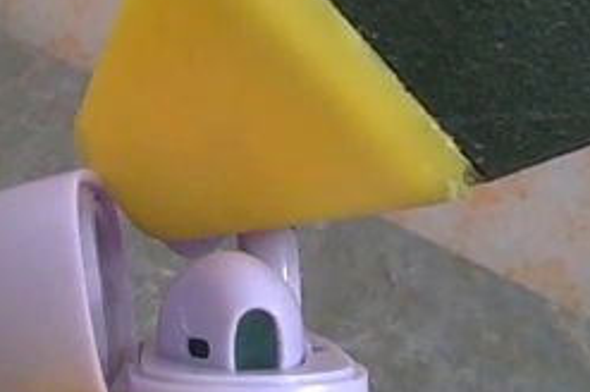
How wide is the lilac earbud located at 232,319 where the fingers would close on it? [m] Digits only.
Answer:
0.011
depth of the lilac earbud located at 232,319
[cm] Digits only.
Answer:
7.2
